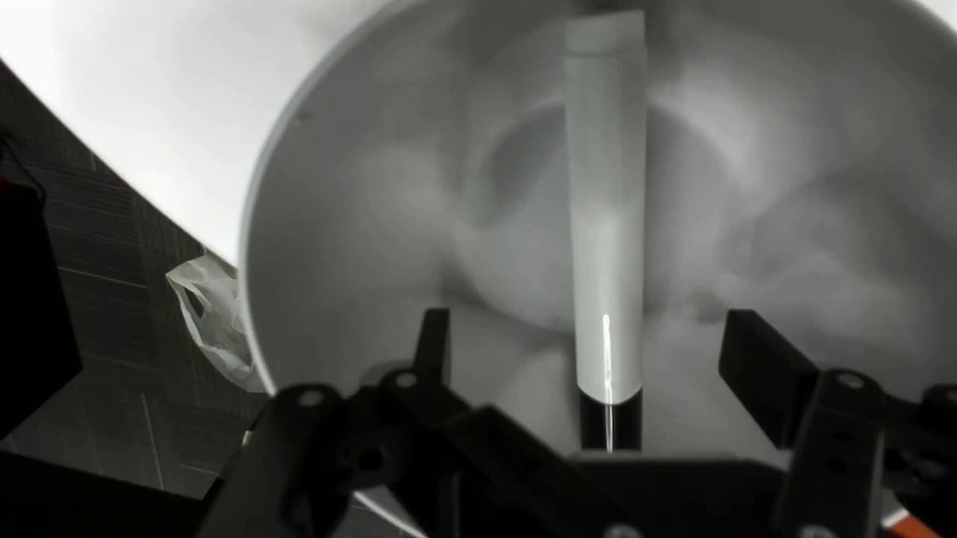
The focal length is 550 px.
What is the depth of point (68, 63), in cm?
17.8
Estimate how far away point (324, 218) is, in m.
0.14
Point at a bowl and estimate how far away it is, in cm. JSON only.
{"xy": [351, 224], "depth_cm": 14.7}
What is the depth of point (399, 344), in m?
0.18
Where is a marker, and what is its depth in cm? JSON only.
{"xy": [609, 224], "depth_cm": 15.2}
